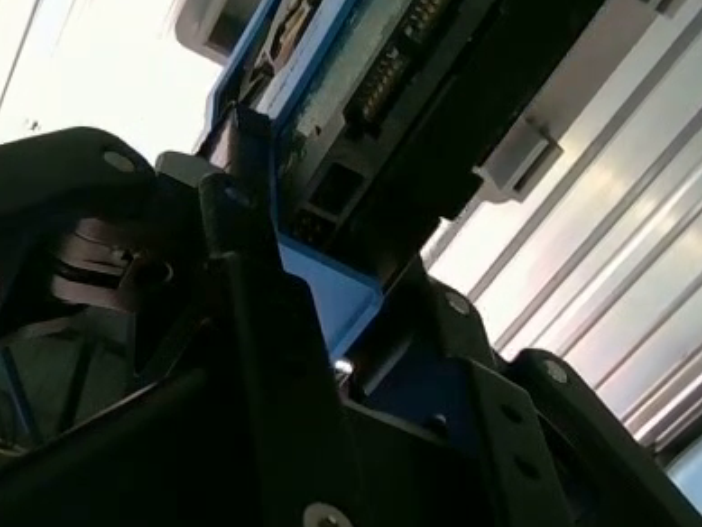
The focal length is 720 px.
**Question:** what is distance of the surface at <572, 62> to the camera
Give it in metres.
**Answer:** 0.373

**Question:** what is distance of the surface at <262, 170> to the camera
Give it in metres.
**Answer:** 0.133

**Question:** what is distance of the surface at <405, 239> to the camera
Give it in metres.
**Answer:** 0.130

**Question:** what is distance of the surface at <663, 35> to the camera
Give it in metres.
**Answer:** 0.379

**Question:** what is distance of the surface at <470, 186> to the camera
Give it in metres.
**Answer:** 0.126

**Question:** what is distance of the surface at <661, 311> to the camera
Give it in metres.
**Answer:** 0.483

